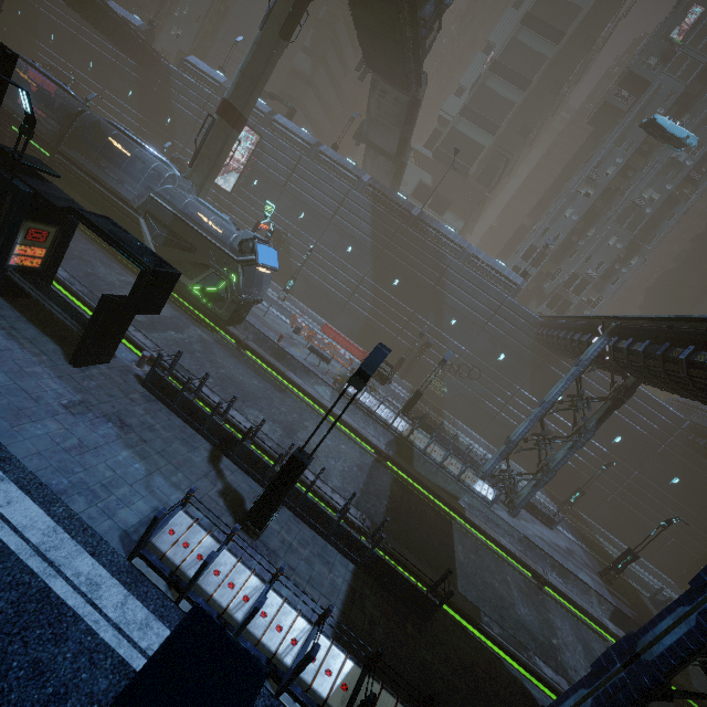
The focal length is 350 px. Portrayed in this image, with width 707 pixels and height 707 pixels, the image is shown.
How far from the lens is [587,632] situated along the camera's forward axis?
17016 mm

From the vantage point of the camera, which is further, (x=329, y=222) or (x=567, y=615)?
(x=329, y=222)

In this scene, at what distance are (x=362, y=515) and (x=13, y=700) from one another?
968 centimetres

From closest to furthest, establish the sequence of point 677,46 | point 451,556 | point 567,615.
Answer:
point 451,556, point 567,615, point 677,46

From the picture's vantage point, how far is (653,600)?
74.7 feet

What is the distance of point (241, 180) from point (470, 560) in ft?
125

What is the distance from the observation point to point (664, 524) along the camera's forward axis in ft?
66.0

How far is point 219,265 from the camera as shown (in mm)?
18906

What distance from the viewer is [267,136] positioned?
35.3 meters

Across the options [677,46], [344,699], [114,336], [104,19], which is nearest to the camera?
[344,699]

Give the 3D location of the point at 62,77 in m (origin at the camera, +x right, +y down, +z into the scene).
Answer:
(-31.03, -29.38, 37.69)

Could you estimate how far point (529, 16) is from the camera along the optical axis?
4344cm

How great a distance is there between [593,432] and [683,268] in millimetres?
50885

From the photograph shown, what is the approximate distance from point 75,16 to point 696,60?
222 ft

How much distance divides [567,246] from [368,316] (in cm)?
2870

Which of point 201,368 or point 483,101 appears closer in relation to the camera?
point 201,368

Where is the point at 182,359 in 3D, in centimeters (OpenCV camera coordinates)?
(-766, 27, 1586)

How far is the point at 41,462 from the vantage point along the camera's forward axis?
721 cm

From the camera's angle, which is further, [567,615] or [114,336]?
[567,615]

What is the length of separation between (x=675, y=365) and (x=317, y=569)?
14648 millimetres

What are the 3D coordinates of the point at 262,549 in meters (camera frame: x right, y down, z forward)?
(-2.22, 4.78, 8.62)

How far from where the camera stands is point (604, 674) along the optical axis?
316 inches

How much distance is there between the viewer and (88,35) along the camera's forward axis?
3856cm
